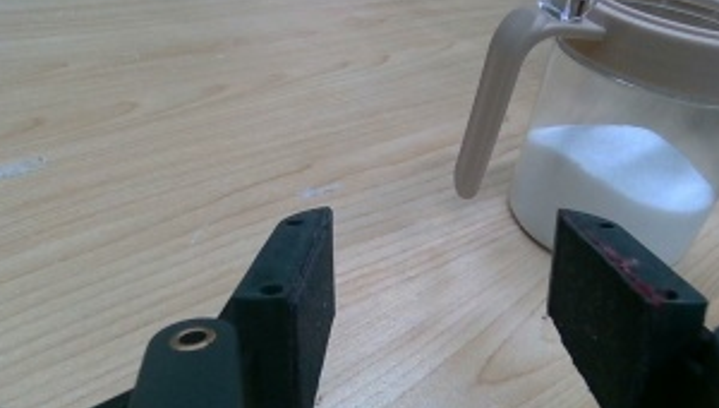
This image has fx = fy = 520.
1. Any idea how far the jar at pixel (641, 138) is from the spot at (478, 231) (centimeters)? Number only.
7.3
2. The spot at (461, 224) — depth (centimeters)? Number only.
21.7
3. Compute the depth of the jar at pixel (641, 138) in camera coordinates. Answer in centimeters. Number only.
16.7
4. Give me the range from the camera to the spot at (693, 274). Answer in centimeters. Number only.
20.1
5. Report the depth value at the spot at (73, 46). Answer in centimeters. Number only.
32.8
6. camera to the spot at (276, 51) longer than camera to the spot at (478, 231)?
yes
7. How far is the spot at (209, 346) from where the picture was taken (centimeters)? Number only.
6.8
